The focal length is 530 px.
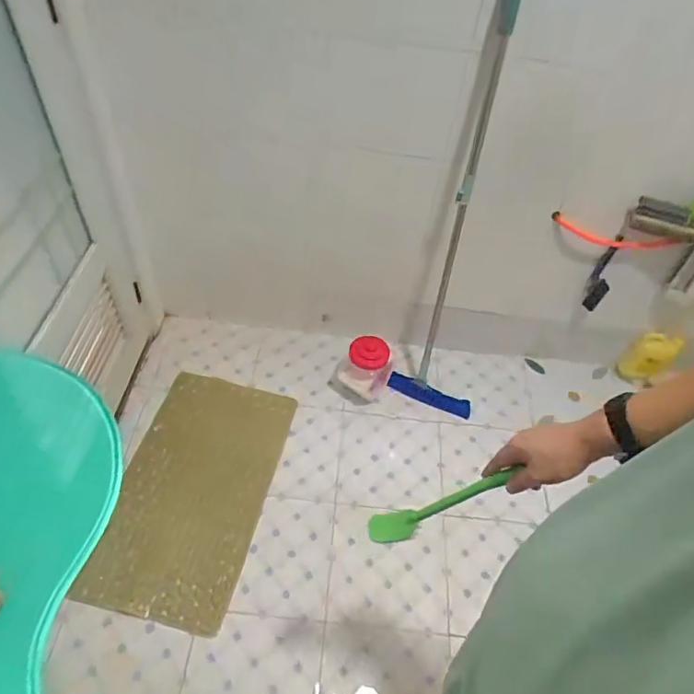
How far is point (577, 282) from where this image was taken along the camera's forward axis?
58.22 inches

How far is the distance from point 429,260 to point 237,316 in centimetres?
69.1

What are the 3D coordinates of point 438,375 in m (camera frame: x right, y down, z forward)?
(0.291, 0.089, 1.690)

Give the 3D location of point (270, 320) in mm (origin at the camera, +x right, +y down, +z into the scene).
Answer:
(-271, -92, 1873)

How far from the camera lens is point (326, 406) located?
64.64 inches

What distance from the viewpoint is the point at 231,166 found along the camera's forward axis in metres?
1.175

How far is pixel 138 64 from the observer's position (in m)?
1.061

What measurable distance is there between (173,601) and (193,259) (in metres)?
0.946

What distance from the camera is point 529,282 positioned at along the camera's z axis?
153.1 cm

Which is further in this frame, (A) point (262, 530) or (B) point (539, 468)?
(A) point (262, 530)

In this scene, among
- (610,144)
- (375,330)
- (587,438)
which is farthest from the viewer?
(375,330)

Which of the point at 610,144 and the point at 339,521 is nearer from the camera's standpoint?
the point at 610,144

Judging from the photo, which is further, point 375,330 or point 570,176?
point 375,330

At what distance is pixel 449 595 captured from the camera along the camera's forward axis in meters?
1.314

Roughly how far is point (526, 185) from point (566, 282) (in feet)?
1.233

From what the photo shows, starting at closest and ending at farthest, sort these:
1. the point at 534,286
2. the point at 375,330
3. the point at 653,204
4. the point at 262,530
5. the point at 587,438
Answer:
the point at 587,438 < the point at 653,204 < the point at 262,530 < the point at 534,286 < the point at 375,330

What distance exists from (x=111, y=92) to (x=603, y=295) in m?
1.329

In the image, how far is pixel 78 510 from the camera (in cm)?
73.0

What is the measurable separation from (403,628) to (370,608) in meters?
0.089

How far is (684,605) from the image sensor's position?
23.3cm

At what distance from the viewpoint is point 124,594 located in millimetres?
1317

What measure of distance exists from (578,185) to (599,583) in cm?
112.1

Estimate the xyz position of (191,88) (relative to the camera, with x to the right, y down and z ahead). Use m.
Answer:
(-0.312, -0.519, 1.068)
